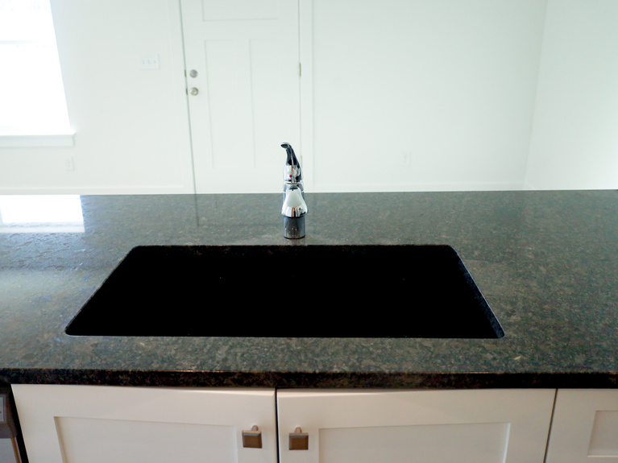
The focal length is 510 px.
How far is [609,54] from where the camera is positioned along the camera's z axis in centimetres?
297

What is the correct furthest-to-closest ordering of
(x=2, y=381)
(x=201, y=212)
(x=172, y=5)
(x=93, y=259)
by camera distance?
(x=172, y=5) → (x=201, y=212) → (x=93, y=259) → (x=2, y=381)

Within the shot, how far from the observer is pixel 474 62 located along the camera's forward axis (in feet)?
12.5

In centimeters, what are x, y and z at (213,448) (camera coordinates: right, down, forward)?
(-14, 31, 72)

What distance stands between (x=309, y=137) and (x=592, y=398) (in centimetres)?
343

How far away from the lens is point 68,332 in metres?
0.75

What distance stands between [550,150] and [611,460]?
334 cm

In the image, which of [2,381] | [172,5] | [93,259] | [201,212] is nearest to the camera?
[2,381]

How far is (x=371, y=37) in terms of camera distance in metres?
3.74

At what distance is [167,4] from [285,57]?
0.92 metres

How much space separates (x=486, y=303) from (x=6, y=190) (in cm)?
431

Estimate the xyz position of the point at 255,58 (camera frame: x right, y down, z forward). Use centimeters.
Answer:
(-40, -128, 376)

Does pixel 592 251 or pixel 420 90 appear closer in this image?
pixel 592 251

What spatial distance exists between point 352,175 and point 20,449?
11.6 feet

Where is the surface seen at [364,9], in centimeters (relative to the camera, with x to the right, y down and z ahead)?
(40, -160, 368)

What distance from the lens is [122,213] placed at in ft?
4.20

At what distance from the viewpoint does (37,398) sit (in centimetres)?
68

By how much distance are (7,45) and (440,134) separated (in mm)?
3408

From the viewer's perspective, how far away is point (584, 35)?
3230 mm

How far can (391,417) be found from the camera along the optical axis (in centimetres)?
69

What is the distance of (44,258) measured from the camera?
39.0 inches

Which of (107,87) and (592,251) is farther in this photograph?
(107,87)

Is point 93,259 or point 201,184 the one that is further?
point 201,184
